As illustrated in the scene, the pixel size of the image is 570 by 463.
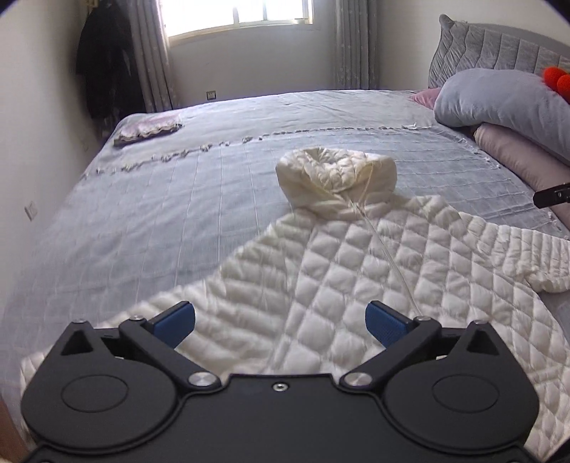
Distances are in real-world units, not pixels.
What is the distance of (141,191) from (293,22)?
233.7cm

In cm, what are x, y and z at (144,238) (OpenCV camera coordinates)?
(-27.9, -0.6, 48.4)

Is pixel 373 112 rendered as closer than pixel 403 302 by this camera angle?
No

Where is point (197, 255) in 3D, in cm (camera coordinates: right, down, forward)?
(-14.8, 2.3, 44.3)

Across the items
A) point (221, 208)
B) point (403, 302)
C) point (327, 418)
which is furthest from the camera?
point (221, 208)

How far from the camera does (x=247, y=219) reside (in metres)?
0.513

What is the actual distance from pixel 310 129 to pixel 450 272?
0.698 m

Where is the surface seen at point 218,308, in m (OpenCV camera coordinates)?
(-0.085, 0.088, 0.339)

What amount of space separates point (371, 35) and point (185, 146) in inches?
91.07

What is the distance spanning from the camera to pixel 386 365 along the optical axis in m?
0.065

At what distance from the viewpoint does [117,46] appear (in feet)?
4.466

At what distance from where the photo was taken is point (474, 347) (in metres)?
0.074

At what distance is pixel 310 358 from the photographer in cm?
28.4

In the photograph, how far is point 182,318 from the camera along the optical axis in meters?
0.125

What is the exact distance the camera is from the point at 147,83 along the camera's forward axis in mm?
1765

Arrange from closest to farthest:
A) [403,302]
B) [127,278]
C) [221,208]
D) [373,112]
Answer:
[403,302], [127,278], [221,208], [373,112]

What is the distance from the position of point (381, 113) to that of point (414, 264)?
938 millimetres

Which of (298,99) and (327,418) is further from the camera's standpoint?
(298,99)

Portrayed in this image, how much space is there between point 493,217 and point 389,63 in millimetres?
2285

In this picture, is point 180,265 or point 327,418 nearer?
point 327,418

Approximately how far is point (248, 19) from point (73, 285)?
2.631 m

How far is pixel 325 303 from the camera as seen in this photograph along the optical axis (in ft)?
1.129

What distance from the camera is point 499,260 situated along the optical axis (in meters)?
0.357
